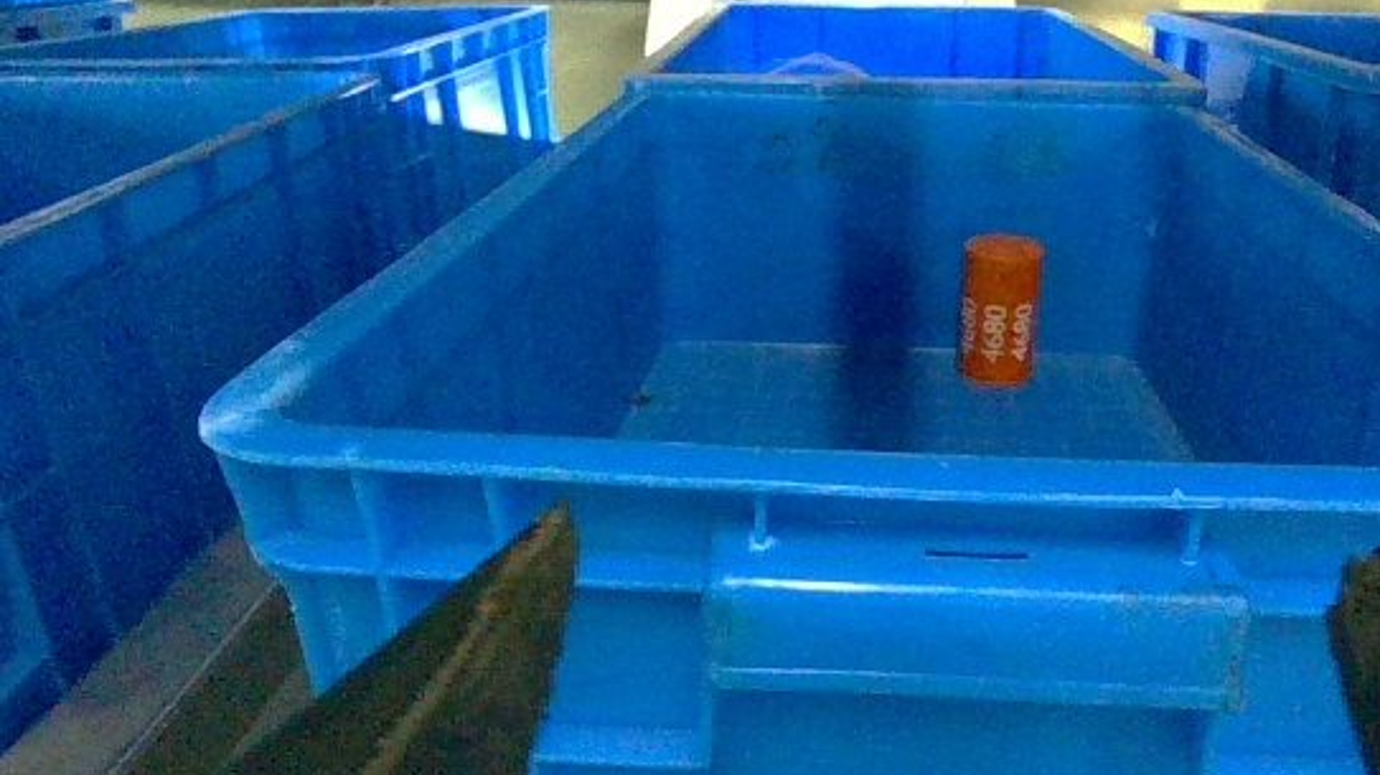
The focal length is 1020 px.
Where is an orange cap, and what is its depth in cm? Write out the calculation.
Pixel: (1002, 260)
Opposite edges: (991, 381), (1006, 235)
Size in pixels = √((1006 - 991)² + (381 - 235)²) = 147 px
Physical size ≈ 8.5 cm
Depth = focal length × physical size / size in pixels = 1020 × 8.5 / 147 = 59.0 cm
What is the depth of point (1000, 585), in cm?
19.2
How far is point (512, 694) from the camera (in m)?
0.09
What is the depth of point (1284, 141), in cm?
74.2
